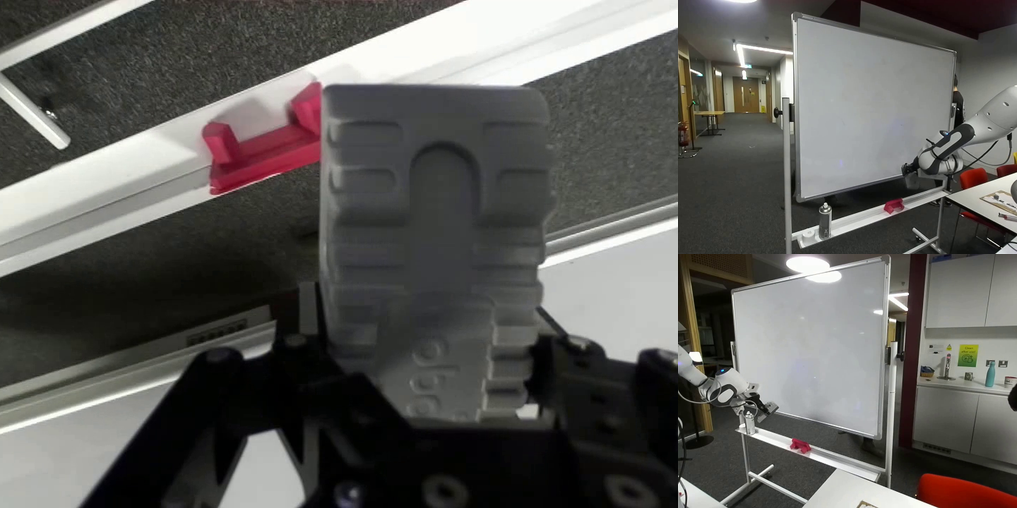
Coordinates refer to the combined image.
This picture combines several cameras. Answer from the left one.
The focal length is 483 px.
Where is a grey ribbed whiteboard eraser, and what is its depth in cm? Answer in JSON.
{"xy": [438, 213], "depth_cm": 12.3}
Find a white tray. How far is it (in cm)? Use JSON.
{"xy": [43, 189], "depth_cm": 49.8}
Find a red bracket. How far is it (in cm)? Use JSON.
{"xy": [262, 151], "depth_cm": 46.4}
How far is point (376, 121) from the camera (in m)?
0.118
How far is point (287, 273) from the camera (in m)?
1.999
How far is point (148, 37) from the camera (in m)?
1.094
